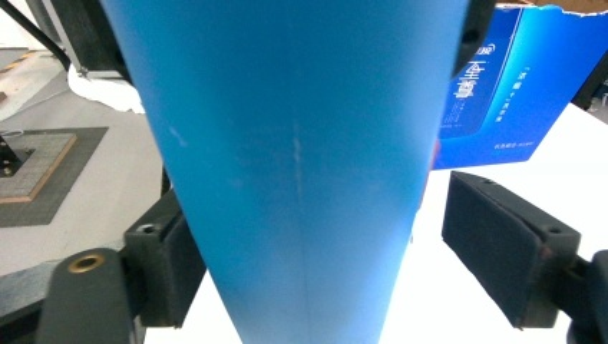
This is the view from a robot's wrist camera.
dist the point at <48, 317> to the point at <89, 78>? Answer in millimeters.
It comes to 1964 mm.

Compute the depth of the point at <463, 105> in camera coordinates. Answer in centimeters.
Maybe 28 cm.

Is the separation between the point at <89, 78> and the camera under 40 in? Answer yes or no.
No.

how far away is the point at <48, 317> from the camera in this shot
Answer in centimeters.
I'd estimate 5 cm.

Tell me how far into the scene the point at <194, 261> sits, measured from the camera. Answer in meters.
Maybe 0.08 m.

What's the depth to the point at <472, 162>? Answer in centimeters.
About 34 cm from the camera.

